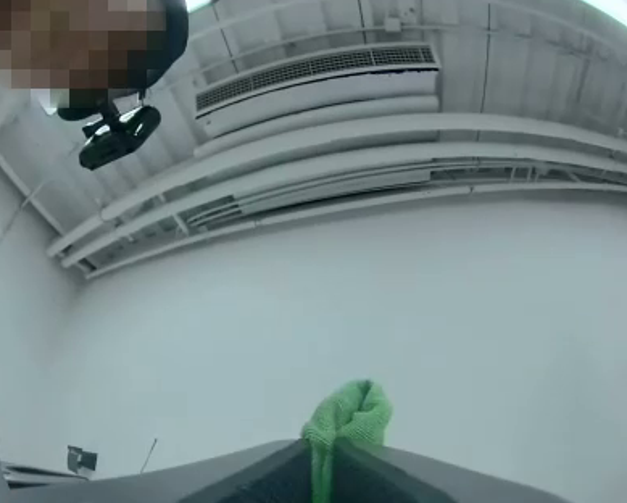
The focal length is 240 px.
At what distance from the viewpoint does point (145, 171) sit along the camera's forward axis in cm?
187.5

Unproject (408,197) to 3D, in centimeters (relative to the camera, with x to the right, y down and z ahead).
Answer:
(61.6, -37.2, 158.2)

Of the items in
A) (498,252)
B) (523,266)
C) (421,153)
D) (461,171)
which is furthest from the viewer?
(461,171)

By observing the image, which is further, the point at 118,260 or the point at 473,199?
the point at 118,260

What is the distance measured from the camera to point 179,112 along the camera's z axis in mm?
1601

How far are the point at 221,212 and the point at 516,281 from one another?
6.398ft

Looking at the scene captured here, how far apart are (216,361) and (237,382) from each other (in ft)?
0.616

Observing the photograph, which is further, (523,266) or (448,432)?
(523,266)

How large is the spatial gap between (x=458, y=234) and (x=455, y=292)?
436 mm

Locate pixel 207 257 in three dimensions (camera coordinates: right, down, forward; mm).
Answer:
(-807, 20, 1809)

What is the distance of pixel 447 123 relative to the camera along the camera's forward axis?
129.2cm

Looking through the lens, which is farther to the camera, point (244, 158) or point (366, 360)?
point (244, 158)

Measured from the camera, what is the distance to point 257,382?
968 mm

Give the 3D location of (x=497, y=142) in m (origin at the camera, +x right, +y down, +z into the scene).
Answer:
(1.140, -0.758, 1.347)

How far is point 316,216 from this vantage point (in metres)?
1.780

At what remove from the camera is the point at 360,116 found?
1.413 meters

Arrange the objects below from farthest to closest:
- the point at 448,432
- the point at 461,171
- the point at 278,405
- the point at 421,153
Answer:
the point at 461,171, the point at 421,153, the point at 278,405, the point at 448,432

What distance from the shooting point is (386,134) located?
144.8cm

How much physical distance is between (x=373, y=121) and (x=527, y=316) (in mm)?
1269

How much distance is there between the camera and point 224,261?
5.557 feet

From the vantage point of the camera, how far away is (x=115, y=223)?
188.0 centimetres

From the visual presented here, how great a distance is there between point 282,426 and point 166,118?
2091mm

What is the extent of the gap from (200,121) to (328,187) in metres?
0.921
